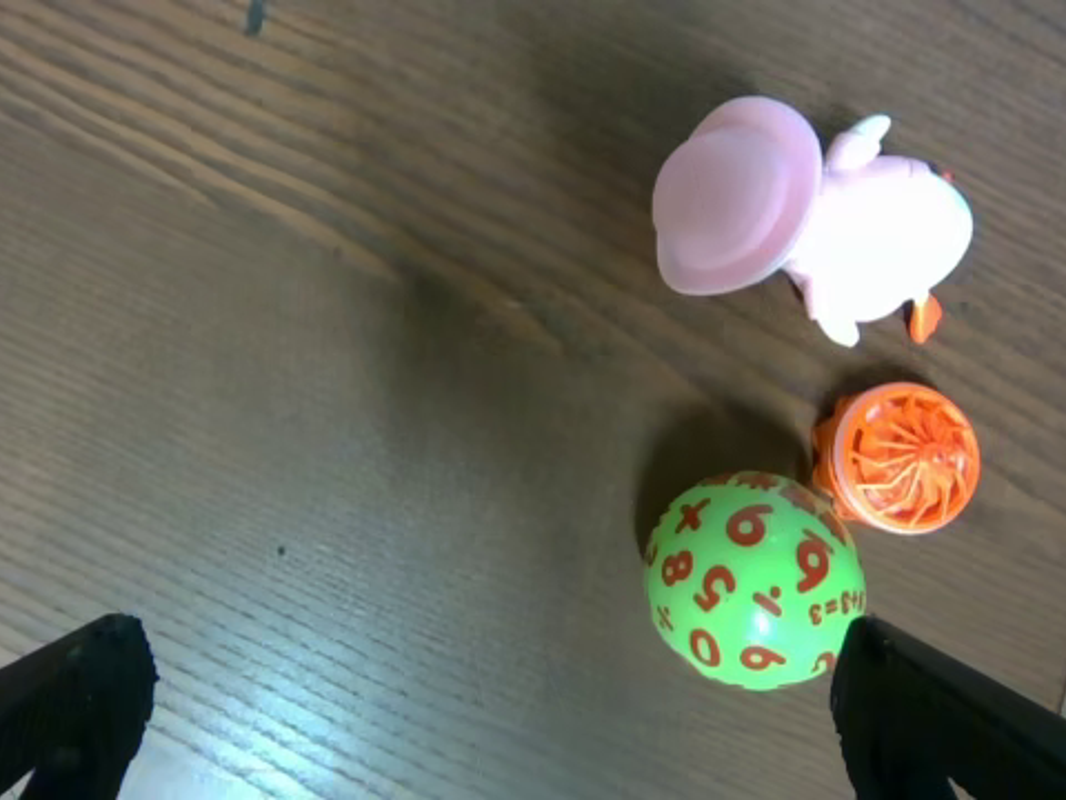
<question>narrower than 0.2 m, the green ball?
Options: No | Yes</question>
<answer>Yes</answer>
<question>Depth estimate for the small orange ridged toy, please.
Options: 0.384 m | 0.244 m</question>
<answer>0.244 m</answer>
